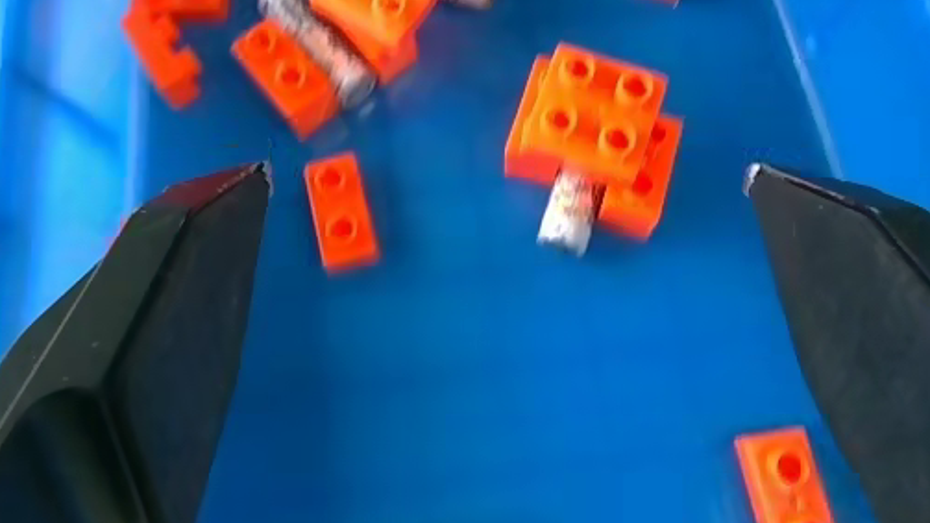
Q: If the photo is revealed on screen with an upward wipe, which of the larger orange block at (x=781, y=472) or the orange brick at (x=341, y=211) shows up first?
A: the larger orange block
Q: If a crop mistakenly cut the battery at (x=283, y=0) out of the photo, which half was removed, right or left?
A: left
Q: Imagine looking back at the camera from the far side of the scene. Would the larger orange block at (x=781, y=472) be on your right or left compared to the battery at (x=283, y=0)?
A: left
